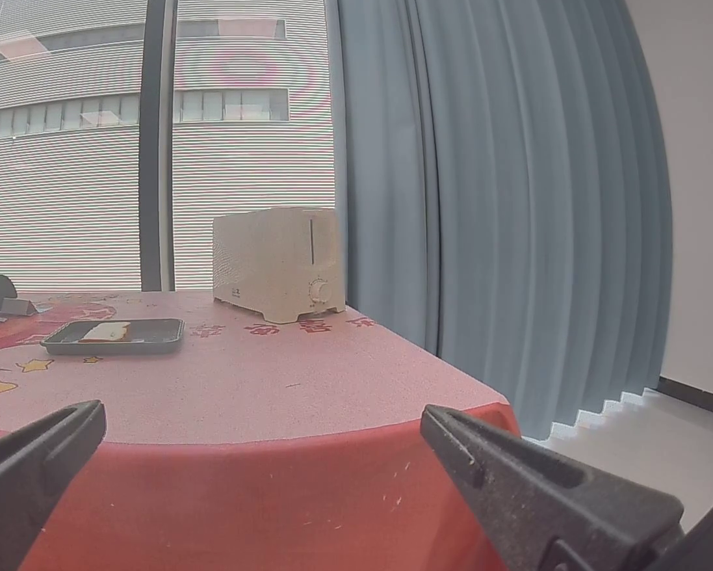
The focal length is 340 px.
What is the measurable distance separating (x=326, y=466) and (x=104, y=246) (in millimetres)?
1088

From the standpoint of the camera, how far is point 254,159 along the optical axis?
100.4 cm

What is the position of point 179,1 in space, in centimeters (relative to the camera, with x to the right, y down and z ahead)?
(-56.4, -100.0, 82.2)

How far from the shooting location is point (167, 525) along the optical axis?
0.164 m

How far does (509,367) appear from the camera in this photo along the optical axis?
1.273m

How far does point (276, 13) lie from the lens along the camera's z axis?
94.3 cm

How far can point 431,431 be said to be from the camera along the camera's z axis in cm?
10.9

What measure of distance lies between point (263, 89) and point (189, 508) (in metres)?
1.141

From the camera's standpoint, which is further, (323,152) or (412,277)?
(323,152)

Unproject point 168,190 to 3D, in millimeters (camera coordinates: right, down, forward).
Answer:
(-579, -294, 916)

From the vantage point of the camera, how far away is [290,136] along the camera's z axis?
3.369 ft

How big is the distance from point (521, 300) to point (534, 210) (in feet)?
1.041

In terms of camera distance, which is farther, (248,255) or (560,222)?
(560,222)

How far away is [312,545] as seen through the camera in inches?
7.86

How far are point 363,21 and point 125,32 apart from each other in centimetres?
83.4

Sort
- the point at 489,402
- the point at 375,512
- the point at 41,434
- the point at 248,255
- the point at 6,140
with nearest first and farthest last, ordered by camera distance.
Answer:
1. the point at 41,434
2. the point at 375,512
3. the point at 489,402
4. the point at 248,255
5. the point at 6,140

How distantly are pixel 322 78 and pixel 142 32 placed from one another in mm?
677

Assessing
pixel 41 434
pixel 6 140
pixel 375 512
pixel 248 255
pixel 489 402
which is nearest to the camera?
pixel 41 434

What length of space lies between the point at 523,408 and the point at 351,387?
4.367ft

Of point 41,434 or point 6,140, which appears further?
point 6,140

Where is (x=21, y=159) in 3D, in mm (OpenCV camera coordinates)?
(-1137, -422, 742)

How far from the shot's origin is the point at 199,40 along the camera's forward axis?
2.878 feet

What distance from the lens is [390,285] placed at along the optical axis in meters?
0.965
